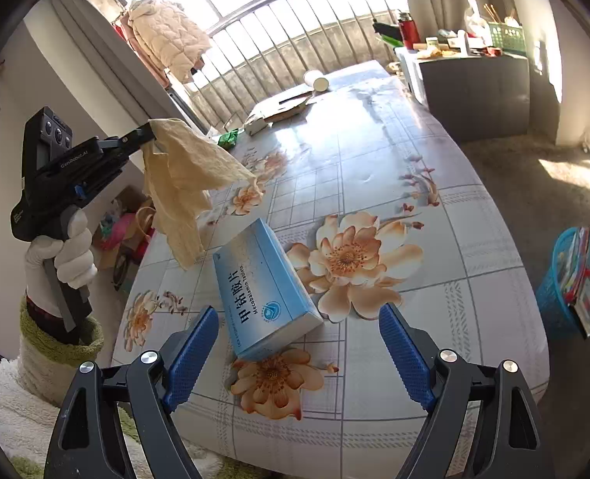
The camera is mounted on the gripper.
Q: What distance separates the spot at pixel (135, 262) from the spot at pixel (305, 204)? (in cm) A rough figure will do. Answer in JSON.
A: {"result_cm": 118}
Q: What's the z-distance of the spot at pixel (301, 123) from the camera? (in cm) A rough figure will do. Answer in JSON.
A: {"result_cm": 44}
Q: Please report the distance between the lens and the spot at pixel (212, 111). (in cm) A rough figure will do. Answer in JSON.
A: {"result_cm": 205}
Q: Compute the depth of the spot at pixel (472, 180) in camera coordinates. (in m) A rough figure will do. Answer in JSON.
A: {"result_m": 0.19}
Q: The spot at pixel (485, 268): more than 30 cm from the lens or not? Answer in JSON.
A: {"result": false}
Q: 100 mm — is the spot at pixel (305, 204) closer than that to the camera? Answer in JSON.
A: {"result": false}
